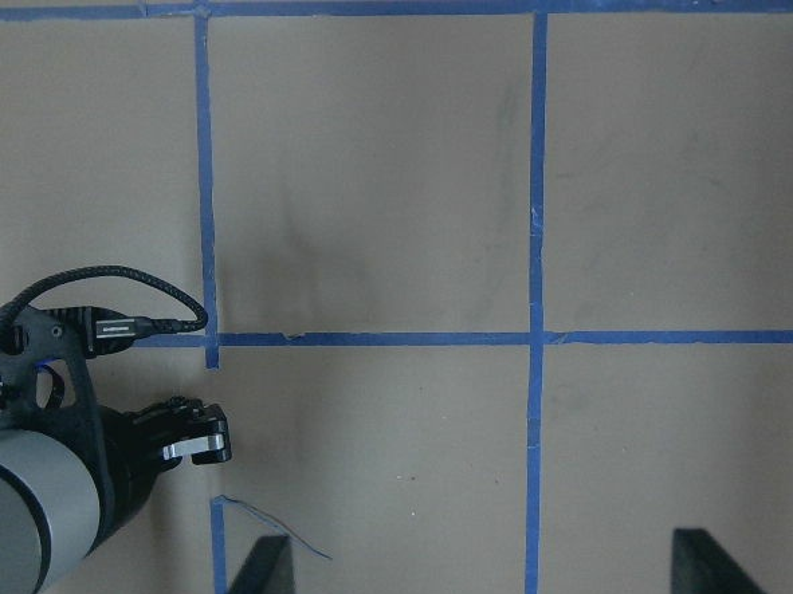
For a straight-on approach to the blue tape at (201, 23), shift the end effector 17.9 centimetres left and 24.1 centimetres up.
